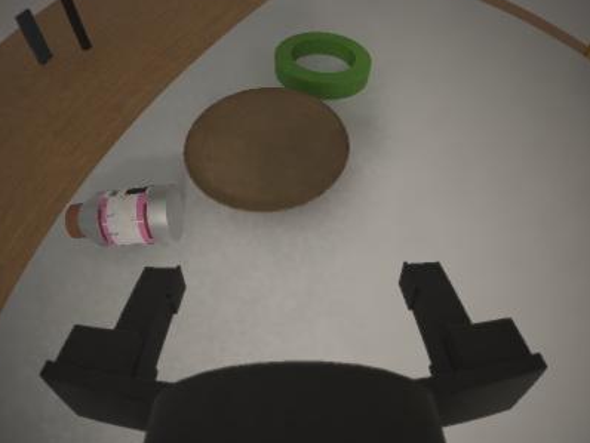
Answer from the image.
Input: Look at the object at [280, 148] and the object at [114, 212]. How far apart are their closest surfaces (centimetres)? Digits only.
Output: 1.5
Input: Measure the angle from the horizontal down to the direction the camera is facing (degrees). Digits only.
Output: 62
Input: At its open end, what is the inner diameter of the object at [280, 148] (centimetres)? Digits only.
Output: 15.0
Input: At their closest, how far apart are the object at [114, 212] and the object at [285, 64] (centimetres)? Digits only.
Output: 17.3
